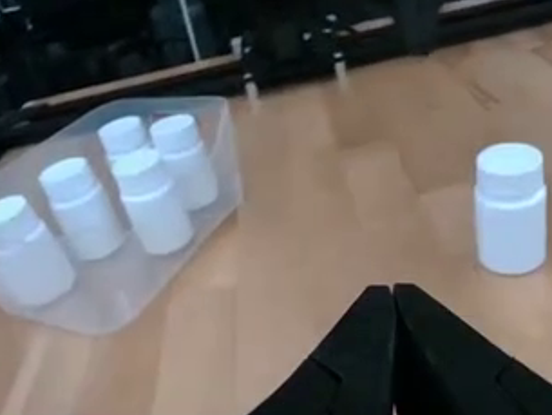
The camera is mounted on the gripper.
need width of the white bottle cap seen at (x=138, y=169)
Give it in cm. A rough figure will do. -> 3 cm
